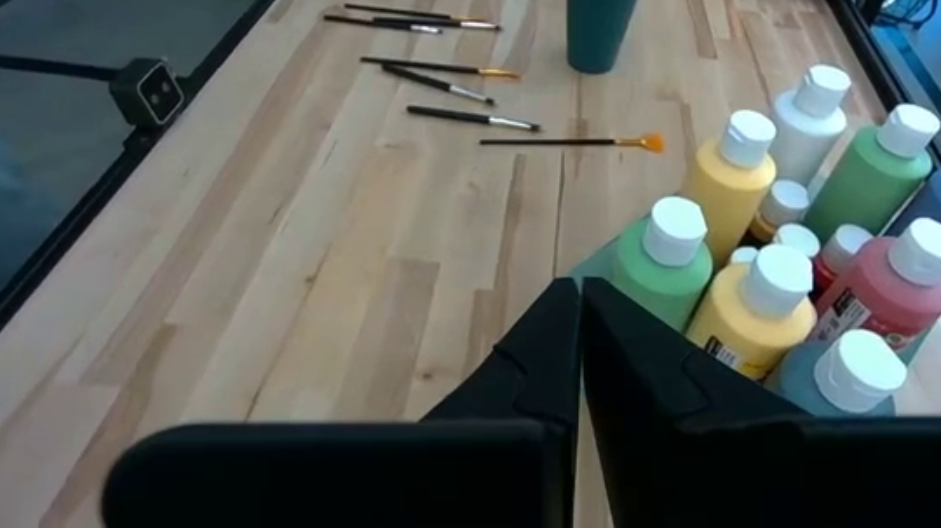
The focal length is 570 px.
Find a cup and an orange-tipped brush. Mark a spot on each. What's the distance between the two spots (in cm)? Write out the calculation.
Cup: pixel (600, 4), depth ≈ 56.2 cm
Orange-tipped brush: pixel (650, 142), depth ≈ 55.8 cm
Gap in the image plane ≈ 14.6 cm
Depth gap = 56.2 - 55.8 = 0.4 cm
Straight-line distance = √(gap in the image plane² + depth gap²) = √(14.6² + 0.4²) = 14.6 cm
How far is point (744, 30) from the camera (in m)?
0.72
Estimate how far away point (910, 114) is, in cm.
34.5
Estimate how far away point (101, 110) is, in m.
1.75
